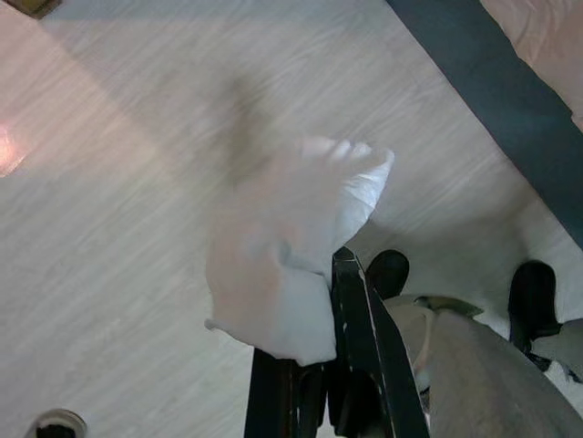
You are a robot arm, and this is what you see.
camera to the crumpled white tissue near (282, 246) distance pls I'd estimate 7.5 centimeters.
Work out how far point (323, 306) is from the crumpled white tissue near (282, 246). I'd say 1.4 centimeters.
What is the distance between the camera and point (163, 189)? Somewhere near 65.8 centimeters.
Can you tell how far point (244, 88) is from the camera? Somewhere near 63.8 centimeters.
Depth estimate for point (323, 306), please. Roughly 6.9 centimeters from the viewpoint.
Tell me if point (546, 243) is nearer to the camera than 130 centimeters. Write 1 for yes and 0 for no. 1
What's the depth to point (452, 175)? Roughly 63.1 centimeters.
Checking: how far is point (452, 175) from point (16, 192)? Close to 78.3 centimeters.
